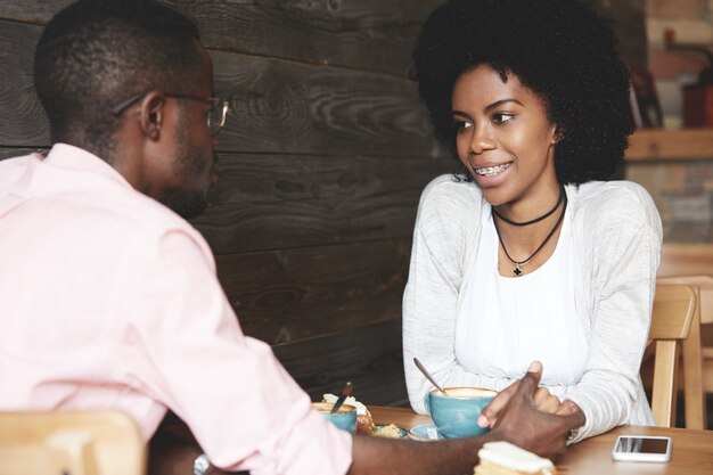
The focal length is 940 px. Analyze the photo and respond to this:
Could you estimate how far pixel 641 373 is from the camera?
92.7 inches

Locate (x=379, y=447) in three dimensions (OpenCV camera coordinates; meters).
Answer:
(0.03, 0.24, 1.09)

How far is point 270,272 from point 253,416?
1413 millimetres

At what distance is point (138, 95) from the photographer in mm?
1137

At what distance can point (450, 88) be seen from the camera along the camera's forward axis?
2.18m

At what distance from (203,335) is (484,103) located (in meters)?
1.08

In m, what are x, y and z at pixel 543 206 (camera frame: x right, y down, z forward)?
(0.39, -0.06, 1.99)

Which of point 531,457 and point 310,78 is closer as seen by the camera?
point 531,457

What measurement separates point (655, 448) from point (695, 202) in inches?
154

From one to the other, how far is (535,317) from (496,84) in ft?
1.56

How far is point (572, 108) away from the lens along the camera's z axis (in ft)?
6.55

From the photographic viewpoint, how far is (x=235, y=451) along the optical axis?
100 cm

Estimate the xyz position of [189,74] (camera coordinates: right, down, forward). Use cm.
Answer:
(-21, -21, 120)

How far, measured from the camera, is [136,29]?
3.74ft

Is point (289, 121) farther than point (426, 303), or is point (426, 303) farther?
point (289, 121)

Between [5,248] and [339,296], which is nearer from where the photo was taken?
[5,248]

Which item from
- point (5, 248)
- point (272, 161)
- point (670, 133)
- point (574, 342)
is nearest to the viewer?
point (5, 248)

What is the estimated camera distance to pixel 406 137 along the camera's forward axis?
2.98m

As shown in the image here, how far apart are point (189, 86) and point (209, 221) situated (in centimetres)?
103

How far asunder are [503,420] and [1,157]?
1054 millimetres

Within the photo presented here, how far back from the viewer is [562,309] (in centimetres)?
188

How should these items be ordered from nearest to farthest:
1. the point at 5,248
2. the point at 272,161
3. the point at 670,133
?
1. the point at 5,248
2. the point at 272,161
3. the point at 670,133

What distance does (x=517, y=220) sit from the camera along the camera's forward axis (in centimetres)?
201
